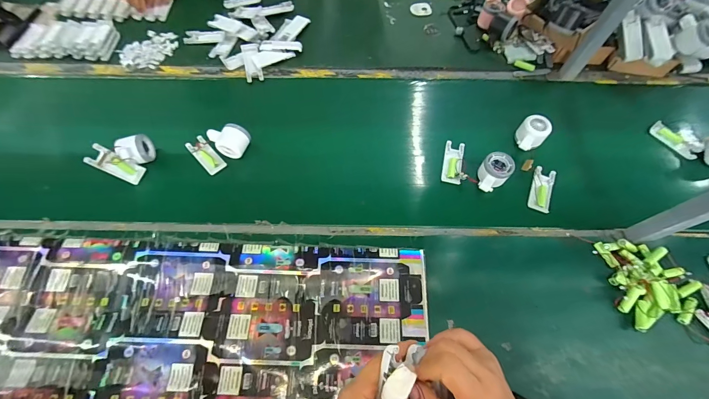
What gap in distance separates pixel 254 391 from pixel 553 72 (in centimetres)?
103.4

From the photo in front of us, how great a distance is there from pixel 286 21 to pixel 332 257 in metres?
0.696

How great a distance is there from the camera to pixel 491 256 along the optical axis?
0.603m

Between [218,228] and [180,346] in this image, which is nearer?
[180,346]

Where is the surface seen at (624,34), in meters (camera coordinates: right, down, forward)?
(0.678, -0.415, 0.804)

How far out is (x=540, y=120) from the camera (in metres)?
0.710

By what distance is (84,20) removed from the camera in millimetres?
890

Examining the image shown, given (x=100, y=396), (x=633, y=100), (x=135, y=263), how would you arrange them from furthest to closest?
1. (x=633, y=100)
2. (x=135, y=263)
3. (x=100, y=396)

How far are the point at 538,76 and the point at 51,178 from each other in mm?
1324

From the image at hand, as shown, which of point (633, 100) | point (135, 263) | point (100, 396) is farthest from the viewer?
point (633, 100)

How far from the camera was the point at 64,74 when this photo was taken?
84.0cm

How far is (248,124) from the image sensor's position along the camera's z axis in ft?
2.807

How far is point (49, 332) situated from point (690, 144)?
1362mm

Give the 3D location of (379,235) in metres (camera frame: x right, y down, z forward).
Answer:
(0.049, 0.070, 0.626)

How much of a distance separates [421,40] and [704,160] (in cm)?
75.0

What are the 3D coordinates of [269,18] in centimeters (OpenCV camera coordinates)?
(-24.2, -51.4, 90.8)

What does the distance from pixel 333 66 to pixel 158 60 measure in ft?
1.517

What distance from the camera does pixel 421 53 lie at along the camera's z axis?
2.930 ft

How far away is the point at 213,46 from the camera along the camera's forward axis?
0.865 m

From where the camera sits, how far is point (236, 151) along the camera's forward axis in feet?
2.252

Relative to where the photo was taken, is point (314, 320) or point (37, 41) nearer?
point (314, 320)

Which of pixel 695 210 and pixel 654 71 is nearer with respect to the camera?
pixel 695 210

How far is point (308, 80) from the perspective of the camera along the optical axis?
32.90 inches
